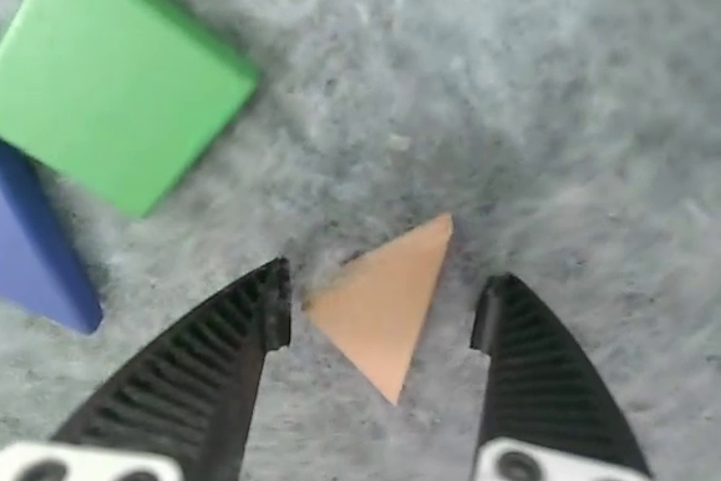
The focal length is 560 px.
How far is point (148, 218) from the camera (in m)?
0.117
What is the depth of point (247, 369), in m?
0.100
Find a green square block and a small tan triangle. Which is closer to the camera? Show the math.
Green square block: pixel (105, 81), depth ~ 9.3 cm
Small tan triangle: pixel (370, 312), depth ~ 11.9 cm
Comparison: 9.3 < 11.9
Closer to the camera: green square block
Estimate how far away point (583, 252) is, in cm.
11.5
